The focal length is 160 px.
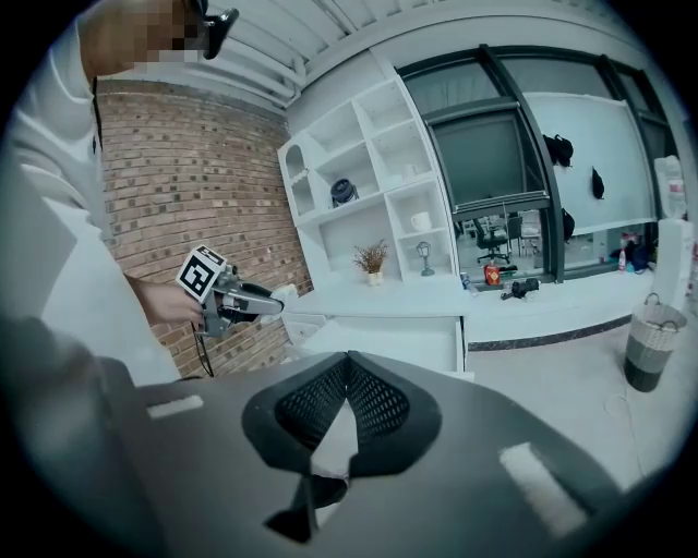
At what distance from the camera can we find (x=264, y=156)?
109.2 cm

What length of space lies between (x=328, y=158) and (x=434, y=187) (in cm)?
66.6

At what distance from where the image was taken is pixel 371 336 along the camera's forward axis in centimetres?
69.7

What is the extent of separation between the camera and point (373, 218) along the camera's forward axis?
1.144 metres

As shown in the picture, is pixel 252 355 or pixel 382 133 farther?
pixel 252 355

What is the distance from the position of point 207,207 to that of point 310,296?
2.837 feet

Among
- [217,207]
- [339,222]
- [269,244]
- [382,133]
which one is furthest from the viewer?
[339,222]

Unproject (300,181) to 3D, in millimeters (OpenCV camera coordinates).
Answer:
(-346, -657, 1056)

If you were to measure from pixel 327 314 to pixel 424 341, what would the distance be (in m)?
0.451

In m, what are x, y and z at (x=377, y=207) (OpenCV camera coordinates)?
(0.202, -0.468, 1.106)

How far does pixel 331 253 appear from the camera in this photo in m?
1.414

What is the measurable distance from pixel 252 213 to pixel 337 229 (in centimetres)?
65.4

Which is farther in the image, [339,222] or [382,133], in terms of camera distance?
[339,222]

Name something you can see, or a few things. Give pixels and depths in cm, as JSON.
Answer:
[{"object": "drawer", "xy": [407, 337], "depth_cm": 61.9}]

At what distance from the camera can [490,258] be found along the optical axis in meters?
1.188

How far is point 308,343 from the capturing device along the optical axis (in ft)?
2.024

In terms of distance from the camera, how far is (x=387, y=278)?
104.9cm

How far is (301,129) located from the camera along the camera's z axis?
1.254 m
